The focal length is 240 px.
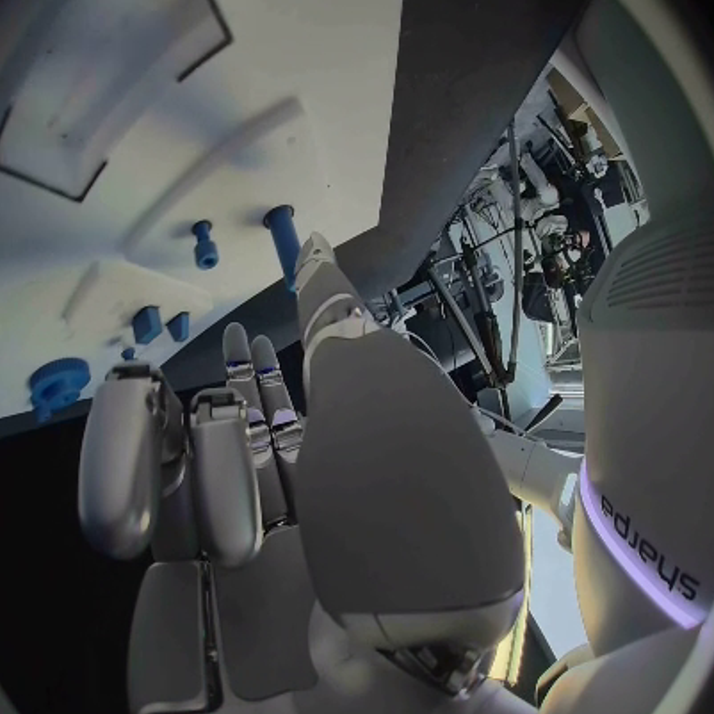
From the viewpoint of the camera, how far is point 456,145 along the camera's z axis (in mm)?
171

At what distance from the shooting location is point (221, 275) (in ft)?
0.560

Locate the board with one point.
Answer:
(267, 61)

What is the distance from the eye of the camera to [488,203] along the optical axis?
8.126 ft

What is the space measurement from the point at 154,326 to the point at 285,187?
123 millimetres

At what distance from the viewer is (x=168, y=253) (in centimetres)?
11.1

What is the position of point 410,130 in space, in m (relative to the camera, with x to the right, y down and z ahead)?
(0.039, -0.125, 0.139)

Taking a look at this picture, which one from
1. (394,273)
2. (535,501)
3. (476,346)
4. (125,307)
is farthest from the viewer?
(476,346)

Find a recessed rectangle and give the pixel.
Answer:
(109, 61)

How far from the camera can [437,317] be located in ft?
5.137

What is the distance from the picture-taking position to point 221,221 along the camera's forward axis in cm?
11.9

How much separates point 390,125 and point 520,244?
603 millimetres

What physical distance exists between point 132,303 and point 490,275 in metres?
1.579

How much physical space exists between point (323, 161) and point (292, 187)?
0.023 m

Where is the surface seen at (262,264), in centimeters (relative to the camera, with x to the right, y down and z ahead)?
(-8.2, -6.7, 19.6)

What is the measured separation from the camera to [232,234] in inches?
5.32

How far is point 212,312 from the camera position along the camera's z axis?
0.733ft

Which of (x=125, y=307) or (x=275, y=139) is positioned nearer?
(x=275, y=139)

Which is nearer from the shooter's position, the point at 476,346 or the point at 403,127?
the point at 403,127
